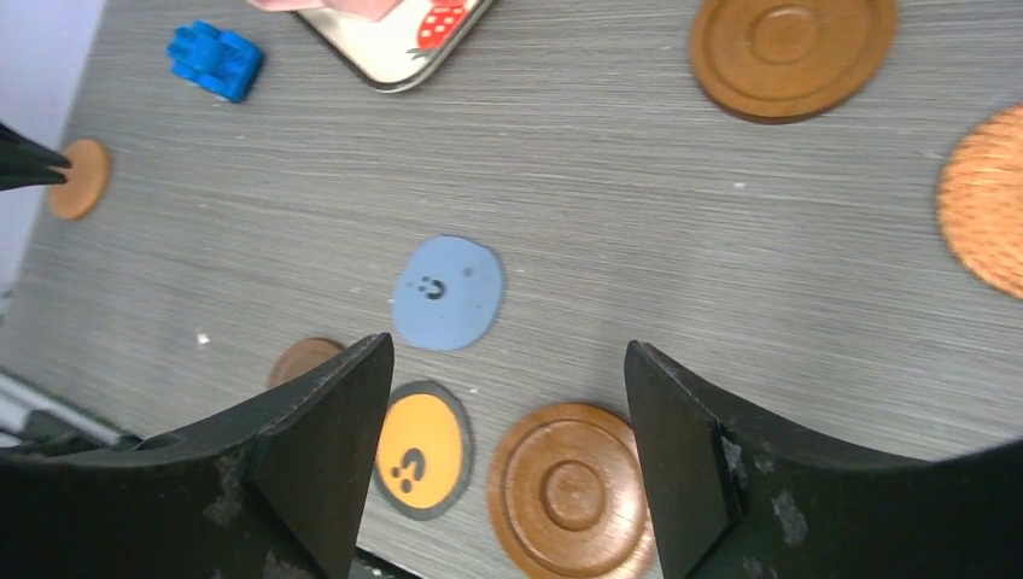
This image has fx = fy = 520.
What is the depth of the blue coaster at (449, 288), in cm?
36.7
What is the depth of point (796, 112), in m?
0.297
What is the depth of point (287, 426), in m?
0.084
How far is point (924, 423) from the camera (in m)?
0.257
